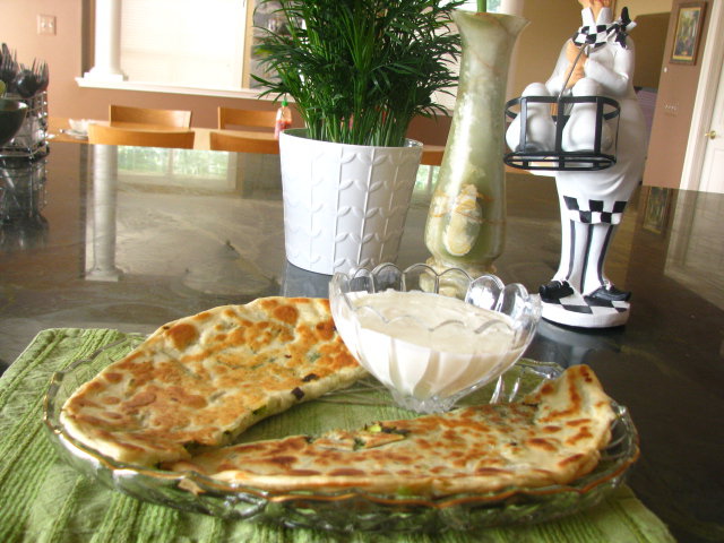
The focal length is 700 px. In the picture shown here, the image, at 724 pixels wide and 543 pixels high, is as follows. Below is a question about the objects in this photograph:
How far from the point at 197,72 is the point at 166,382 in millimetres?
7535

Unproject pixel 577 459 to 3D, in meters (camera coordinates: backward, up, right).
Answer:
(-0.43, -0.11, 0.13)

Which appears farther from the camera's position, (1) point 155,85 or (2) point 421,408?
(1) point 155,85

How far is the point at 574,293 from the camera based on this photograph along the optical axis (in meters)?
0.87

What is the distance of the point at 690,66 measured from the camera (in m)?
5.61

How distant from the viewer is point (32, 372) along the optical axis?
607 millimetres

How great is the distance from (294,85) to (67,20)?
5326mm

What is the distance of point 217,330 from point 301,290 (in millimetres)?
329

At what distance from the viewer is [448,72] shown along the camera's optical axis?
35.9 inches

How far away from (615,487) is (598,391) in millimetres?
113

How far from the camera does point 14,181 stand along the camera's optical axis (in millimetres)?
1527

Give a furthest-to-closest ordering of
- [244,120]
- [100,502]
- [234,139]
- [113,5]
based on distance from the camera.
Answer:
[113,5] > [244,120] > [234,139] > [100,502]

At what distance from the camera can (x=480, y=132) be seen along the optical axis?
2.71 feet

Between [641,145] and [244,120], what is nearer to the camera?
[641,145]

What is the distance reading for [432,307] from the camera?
63 cm

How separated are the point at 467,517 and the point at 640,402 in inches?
14.4

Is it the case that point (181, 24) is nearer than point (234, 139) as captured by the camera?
No

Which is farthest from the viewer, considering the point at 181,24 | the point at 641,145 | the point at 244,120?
the point at 181,24

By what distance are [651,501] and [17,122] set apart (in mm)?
1361

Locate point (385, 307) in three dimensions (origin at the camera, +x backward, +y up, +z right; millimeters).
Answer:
(-611, -31, 20)

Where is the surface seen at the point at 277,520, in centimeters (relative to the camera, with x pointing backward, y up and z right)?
(-39, -14, -5)

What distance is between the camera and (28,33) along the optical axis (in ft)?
17.7

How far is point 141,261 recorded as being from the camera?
1.01 meters
